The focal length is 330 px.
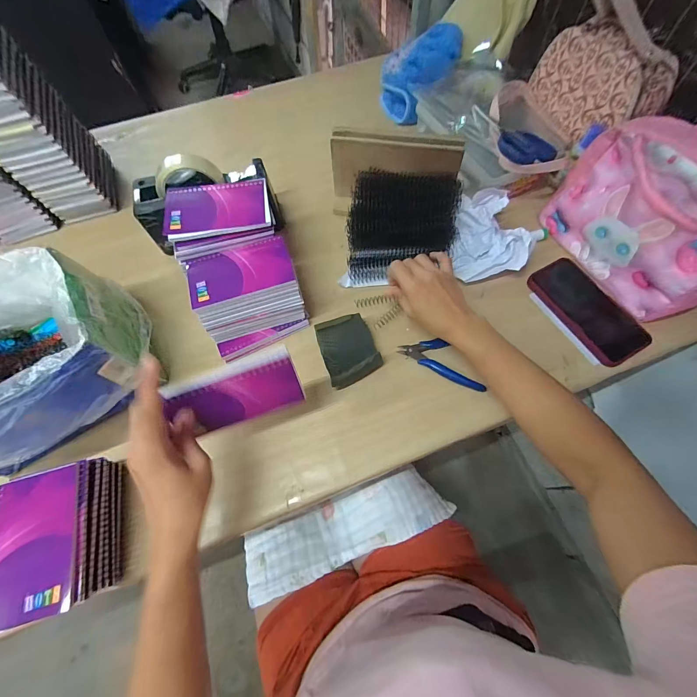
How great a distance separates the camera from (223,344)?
0.467 meters

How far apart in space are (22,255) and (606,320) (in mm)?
799

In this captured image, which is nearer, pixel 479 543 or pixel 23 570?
pixel 23 570

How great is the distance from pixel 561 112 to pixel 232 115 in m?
0.644

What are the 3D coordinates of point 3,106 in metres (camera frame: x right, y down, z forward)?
(-0.438, -0.307, 0.422)

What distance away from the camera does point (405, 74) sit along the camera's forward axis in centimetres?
71.0

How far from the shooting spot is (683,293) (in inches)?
16.51

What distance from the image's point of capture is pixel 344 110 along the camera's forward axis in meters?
0.734

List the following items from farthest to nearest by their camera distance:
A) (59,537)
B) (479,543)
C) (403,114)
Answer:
(479,543)
(403,114)
(59,537)

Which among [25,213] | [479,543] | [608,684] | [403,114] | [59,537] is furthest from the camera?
[479,543]

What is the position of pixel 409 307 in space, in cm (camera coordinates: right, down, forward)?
(7.8, -5.3, 42.5)

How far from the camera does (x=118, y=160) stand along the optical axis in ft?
2.162

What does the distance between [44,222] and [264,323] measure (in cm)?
46.2

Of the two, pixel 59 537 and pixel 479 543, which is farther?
pixel 479 543

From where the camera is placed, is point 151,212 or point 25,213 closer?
point 151,212

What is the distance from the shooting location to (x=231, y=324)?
17.47 inches

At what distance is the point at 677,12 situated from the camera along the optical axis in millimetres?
457

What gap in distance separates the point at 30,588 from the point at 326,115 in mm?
899

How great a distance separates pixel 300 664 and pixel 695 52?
978 mm

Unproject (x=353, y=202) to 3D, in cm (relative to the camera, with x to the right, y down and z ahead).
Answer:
(0.8, -23.6, 53.8)

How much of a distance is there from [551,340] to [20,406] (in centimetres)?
62.1

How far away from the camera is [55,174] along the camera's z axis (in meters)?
0.516

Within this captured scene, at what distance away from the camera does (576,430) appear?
1.099ft
